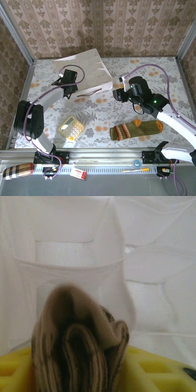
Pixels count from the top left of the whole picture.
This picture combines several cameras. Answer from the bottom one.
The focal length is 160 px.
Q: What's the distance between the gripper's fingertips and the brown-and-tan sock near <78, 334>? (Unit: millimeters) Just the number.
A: 22
